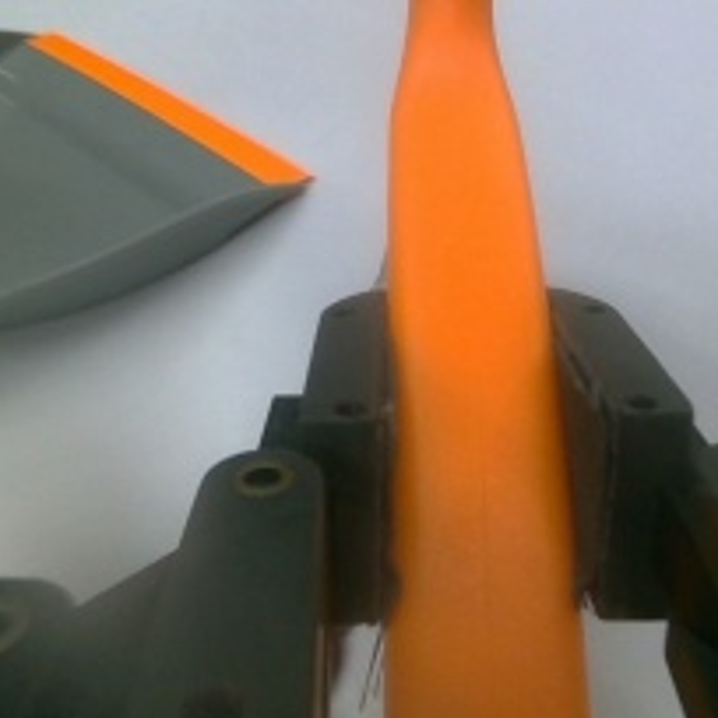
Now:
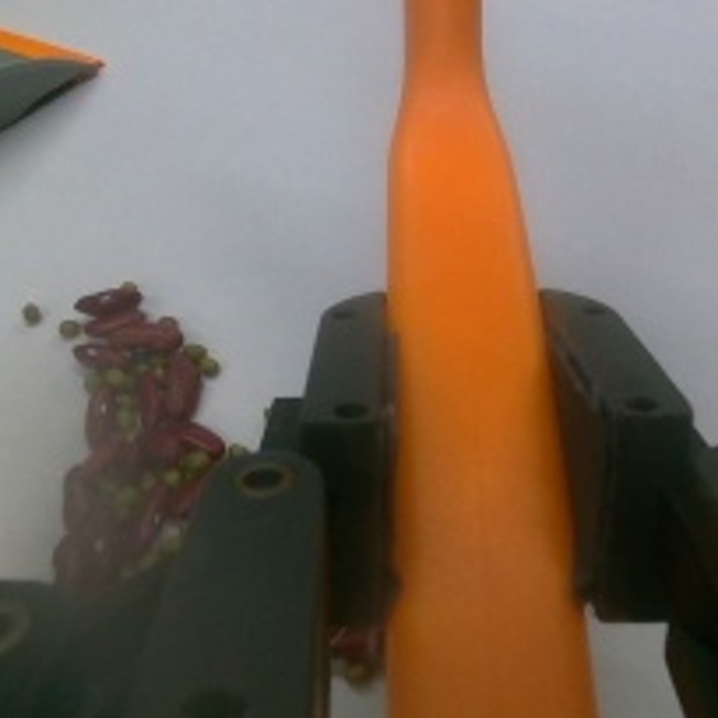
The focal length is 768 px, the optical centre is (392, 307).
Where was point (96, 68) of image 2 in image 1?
[308, 183]
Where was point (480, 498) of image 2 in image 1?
moved
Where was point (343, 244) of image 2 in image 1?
hidden
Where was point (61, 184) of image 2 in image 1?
[247, 341]
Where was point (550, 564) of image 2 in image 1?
on the gripper
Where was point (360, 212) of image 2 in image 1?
hidden
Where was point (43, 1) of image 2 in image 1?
[272, 85]
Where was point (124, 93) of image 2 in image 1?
[328, 222]
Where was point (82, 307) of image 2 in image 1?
hidden
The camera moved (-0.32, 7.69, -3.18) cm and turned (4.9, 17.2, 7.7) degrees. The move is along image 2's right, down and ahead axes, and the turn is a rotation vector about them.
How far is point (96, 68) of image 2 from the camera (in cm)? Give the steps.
In image 1: (308, 183)
Lens distortion: small
Corrected for the turn = (308, 183) rotated by (-4.9, -17.2, -7.7) degrees = (49, 272)
Parallax in y = 272 - 68 = 204 px
Pixels from centre = 272 - 307 = -35 px
Depth = (focal length × move down - pixels from centre × move ahead) / parallax = (768 × 7.69 - (-35) × (-3.18)) / 204 = (5905.92 - 111.3) / 204 = 5794.62 / 204 = 28.4 cm
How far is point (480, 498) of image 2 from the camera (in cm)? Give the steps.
In image 1: it moved, so can't triangulate
Estimated depth ≈ 8.2 cm
